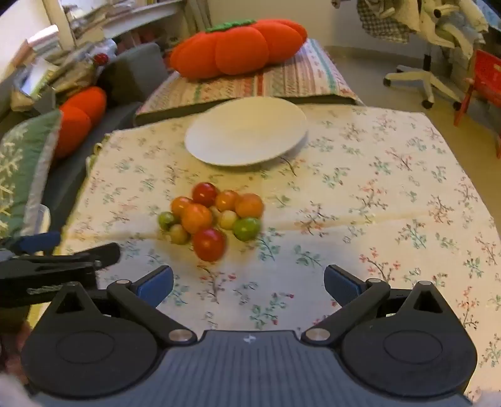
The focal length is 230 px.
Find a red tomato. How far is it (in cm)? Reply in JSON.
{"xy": [209, 242], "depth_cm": 27.3}
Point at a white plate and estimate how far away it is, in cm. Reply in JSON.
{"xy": [247, 130], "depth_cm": 42.4}
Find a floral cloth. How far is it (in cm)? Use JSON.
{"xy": [373, 197], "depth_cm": 29.8}
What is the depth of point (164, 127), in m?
0.486
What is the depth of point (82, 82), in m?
0.479
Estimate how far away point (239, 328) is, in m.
0.228
